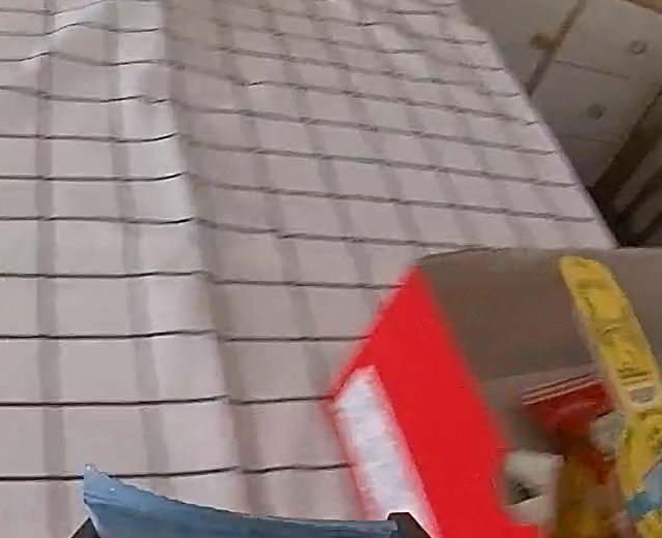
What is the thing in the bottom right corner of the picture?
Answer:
It is an open red box with colorful items inside.
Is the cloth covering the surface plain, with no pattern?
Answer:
No, it has a checked pattern.
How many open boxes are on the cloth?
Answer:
Just one.
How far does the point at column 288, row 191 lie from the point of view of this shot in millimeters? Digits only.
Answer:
499
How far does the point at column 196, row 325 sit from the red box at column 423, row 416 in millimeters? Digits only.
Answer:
138
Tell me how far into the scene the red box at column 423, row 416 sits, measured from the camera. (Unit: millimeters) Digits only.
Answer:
324
